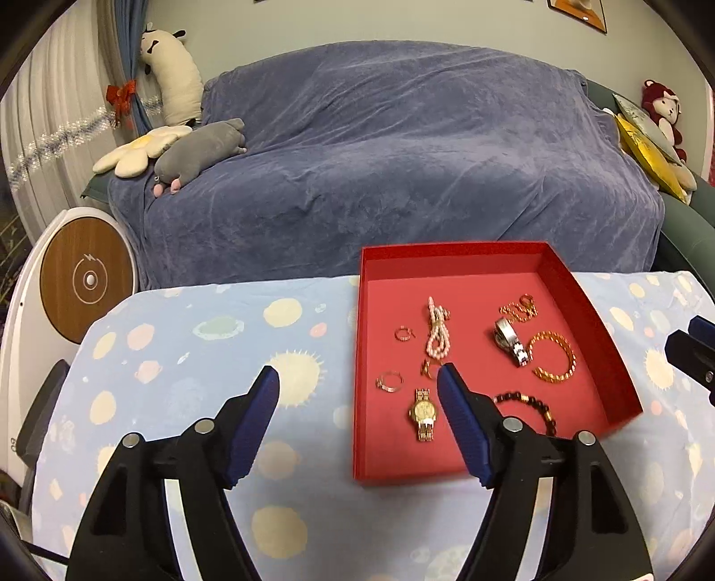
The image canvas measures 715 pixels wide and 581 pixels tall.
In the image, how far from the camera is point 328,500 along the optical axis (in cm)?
16.7

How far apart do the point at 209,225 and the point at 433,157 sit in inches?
28.39

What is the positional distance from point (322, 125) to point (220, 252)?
2.087ft

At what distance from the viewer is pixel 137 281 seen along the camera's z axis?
0.850 metres

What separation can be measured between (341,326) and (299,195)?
0.560 metres

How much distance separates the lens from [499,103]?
827mm

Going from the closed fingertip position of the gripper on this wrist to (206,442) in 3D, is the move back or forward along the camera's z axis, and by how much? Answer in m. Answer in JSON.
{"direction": "back", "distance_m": 0.066}

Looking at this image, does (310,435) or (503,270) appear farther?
(503,270)

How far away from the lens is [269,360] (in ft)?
0.879

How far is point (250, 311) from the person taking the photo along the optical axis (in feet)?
1.062

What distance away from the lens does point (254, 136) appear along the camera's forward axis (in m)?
1.051

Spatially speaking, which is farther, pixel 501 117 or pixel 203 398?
pixel 501 117

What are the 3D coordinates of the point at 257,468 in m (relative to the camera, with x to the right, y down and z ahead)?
(-0.084, 0.138, 0.186)

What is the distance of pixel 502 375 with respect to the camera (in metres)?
0.227

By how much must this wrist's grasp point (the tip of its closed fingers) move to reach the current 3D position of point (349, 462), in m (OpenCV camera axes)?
(-0.008, 0.091, 0.058)

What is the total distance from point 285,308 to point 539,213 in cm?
75.5

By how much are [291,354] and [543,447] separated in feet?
0.802

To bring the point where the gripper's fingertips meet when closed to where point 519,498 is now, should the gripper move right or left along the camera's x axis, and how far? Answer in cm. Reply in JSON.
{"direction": "right", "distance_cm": 3.8}

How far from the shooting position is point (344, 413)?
221 mm

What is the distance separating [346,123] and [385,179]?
1.473 ft

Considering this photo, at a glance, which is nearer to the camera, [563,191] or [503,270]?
[503,270]

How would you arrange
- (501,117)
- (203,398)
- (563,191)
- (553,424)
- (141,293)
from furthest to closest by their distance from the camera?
(501,117) → (563,191) → (141,293) → (203,398) → (553,424)

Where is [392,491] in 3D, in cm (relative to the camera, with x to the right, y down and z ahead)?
(2.4, 14.1, 16.9)

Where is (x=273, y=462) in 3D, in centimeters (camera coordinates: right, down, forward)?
(-7.0, 13.2, 19.1)

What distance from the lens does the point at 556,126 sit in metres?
0.785

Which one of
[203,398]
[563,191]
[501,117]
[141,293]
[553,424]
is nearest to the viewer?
[553,424]

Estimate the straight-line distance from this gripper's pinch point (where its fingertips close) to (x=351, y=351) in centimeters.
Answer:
13.9
